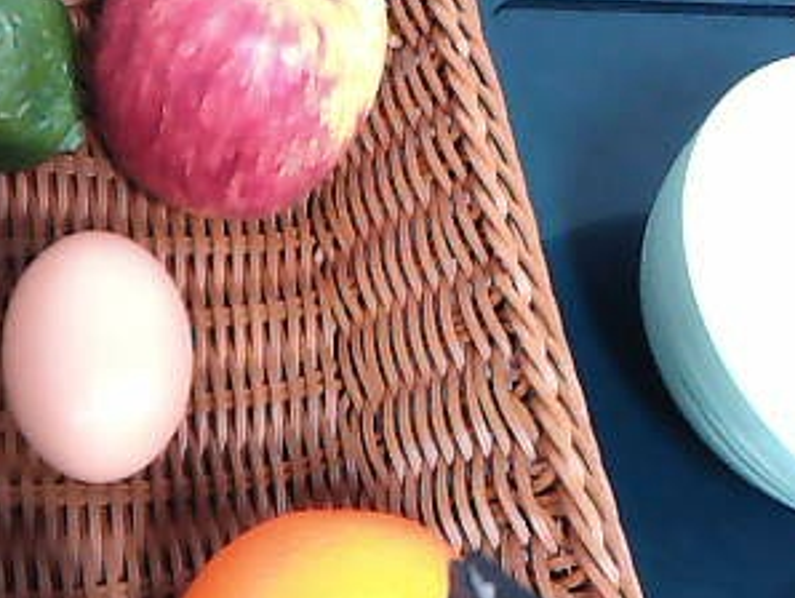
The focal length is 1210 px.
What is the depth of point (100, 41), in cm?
29.3
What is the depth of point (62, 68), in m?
0.29
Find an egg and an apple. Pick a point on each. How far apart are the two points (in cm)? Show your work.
Egg: at (94, 324), depth ≈ 26.7 cm
Apple: at (241, 25), depth ≈ 26.8 cm
Offset in the image plane ≈ 7.4 cm
Depth offset = 26.8 - 26.7 = 0.1 cm
Straight-line distance = √(offset in the image plane² + depth offset²) = √(7.4² + 0.1²) = 7.4 cm
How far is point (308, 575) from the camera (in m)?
0.24
